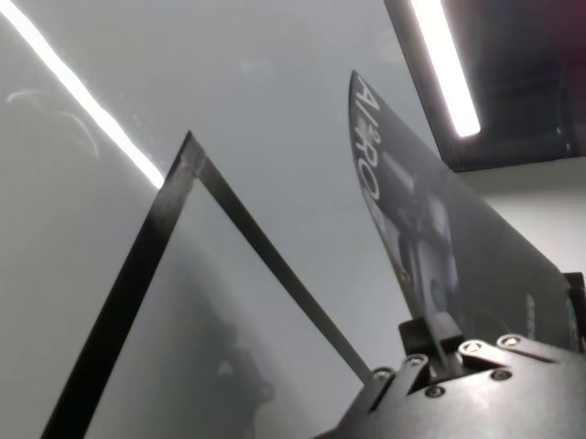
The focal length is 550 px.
<question>Which is farther from the spot the photo was taken from, the spot at column 193, row 22 or the spot at column 446, row 149? Reply in plain English.</question>
<answer>Of the spot at column 193, row 22 and the spot at column 446, row 149, the one farther from the camera is the spot at column 446, row 149.</answer>
<question>Which is farther from the spot the photo was taken from, the spot at column 515, row 67 or the spot at column 245, row 383? Reply in plain English.</question>
<answer>Of the spot at column 515, row 67 and the spot at column 245, row 383, the one farther from the camera is the spot at column 515, row 67.</answer>
<question>Which is farther from the spot the photo was taken from, the spot at column 70, row 389 or the spot at column 190, row 323? Reply in plain English.</question>
<answer>Of the spot at column 70, row 389 and the spot at column 190, row 323, the one farther from the camera is the spot at column 190, row 323.</answer>
<question>How far does the spot at column 245, row 383 sit from the spot at column 461, row 45? [inches] Roughly is fine. Reply in plain English.</question>
<answer>Taking depth into account, the spot at column 461, row 45 and the spot at column 245, row 383 are 96 in apart.</answer>
<question>At what distance from the camera does the spot at column 461, row 45 appear? [inches] Roughly is fine. Reply in plain English.</question>
<answer>Measured from the camera, the spot at column 461, row 45 is 96 in away.</answer>
<question>how far is it the spot at column 70, row 389 to the spot at column 193, row 22
[inches] Roughly is fine. Reply in plain English.</question>
<answer>distance from the spot at column 70, row 389 to the spot at column 193, row 22 is roughly 7 in</answer>
